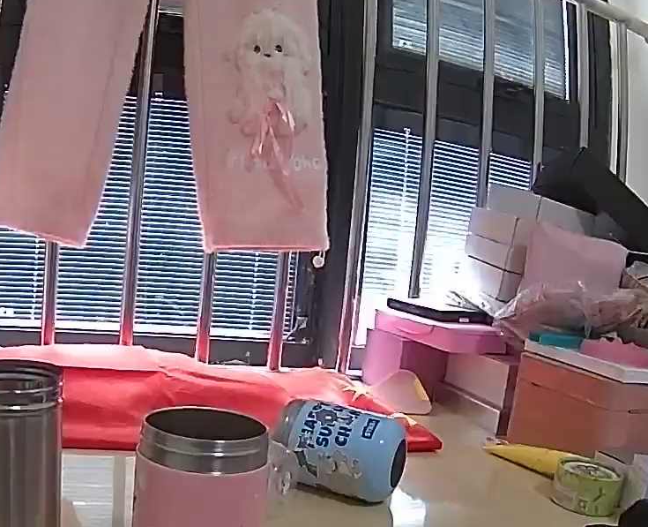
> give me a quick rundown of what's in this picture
A cluttered surface by a barred window with blinds, holding cups, boxes and a red cloth-like item, with pink pants hanging above.
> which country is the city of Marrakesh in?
Morocco
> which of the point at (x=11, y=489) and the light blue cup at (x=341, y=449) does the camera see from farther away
light blue cup
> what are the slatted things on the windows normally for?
Blocking light and giving privacy
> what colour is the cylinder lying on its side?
It's light blue with a dark end.
